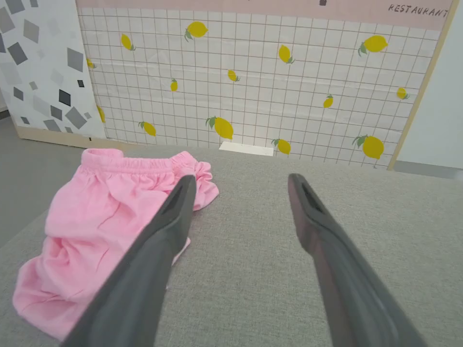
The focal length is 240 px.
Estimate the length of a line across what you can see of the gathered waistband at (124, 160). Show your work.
True size ≈ 13.9 cm
Endpoints: (81, 159), (193, 163)
Size in pixels = √((193 − 81)² + (163 − 159)²) = 112 px
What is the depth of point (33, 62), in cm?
99.2
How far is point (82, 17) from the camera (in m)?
0.860
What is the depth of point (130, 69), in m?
0.929
